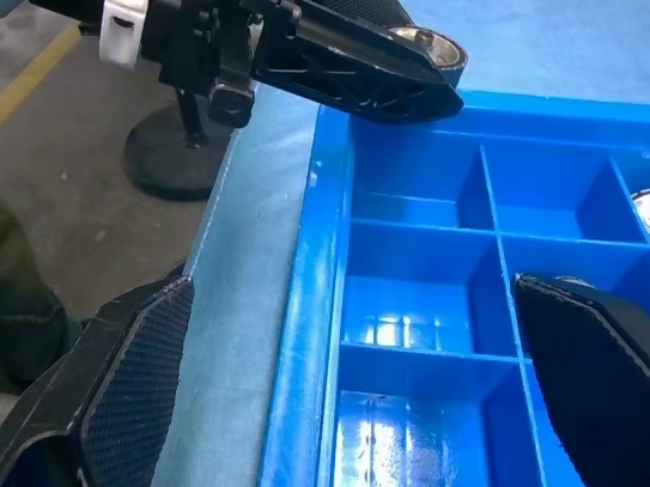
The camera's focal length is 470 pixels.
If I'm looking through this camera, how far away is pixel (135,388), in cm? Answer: approx. 7.1 cm
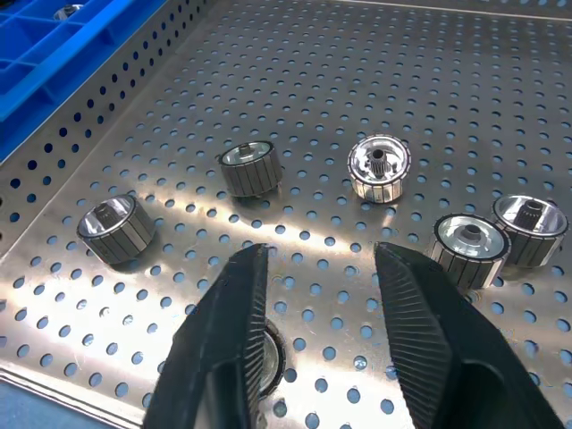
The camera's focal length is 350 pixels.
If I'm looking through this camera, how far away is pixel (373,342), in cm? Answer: approx. 17.8 cm
